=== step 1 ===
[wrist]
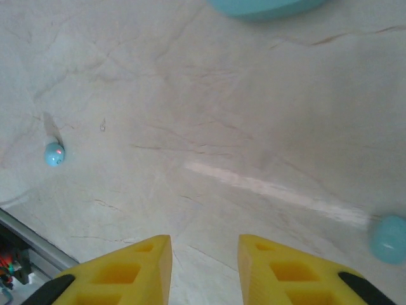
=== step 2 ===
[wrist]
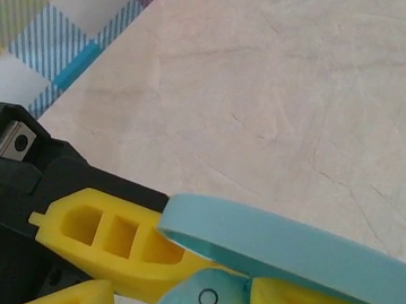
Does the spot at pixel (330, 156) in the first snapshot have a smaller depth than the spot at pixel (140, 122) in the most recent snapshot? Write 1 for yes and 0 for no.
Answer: 1
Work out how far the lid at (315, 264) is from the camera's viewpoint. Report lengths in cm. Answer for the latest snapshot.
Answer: 7.4 centimetres
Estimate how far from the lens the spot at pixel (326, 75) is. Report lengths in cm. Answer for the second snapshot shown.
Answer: 41.8 centimetres
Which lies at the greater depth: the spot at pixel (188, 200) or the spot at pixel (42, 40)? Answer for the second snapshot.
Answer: The spot at pixel (42, 40)
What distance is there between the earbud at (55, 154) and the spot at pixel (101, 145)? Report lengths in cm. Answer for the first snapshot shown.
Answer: 5.5 centimetres
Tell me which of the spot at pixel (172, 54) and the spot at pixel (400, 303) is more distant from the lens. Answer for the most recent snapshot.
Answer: The spot at pixel (172, 54)
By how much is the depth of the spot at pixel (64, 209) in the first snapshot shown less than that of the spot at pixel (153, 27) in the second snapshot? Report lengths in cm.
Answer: 30.5 centimetres
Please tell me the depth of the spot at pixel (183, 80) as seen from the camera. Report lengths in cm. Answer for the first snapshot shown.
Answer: 14.9 centimetres
